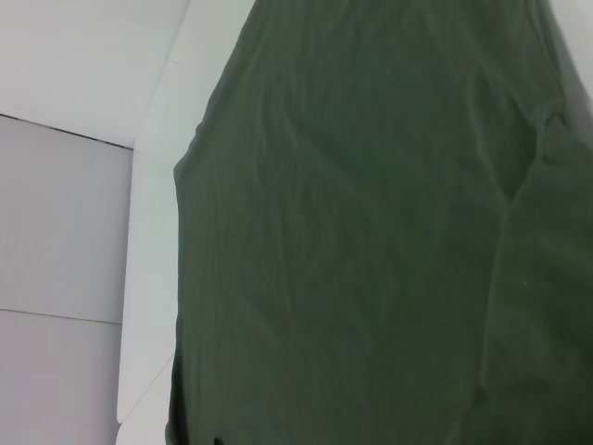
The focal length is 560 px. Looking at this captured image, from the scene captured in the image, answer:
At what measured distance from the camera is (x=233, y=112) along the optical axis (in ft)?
2.001

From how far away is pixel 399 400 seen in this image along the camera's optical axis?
0.273 meters

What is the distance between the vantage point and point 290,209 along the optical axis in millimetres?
427

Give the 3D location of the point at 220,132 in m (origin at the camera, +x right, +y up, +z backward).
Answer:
(-0.092, 0.104, -0.636)

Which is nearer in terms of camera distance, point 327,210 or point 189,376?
point 327,210

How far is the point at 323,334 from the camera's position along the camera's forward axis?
13.70 inches

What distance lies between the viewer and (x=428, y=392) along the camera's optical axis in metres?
0.256

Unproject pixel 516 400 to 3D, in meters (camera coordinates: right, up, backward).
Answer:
(0.079, -0.065, -0.208)

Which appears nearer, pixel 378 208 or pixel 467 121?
pixel 467 121

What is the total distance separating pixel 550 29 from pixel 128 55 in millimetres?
898

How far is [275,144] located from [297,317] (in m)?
0.165

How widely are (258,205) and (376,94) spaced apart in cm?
17.6

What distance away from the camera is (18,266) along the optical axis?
0.941 m

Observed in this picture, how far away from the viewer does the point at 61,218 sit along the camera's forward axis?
102.6 centimetres

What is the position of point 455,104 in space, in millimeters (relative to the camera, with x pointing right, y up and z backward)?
(76, 59, -280)

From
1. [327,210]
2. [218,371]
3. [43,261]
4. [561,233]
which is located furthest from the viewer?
[43,261]

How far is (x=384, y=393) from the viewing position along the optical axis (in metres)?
0.284

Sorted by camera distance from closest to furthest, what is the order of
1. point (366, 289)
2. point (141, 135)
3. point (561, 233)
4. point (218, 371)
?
point (561, 233) < point (366, 289) < point (218, 371) < point (141, 135)

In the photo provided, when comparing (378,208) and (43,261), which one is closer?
(378,208)

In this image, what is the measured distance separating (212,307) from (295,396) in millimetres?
197

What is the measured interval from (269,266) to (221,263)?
0.116 m

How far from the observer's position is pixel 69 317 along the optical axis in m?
0.936

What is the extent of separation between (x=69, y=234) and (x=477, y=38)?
35.66 inches
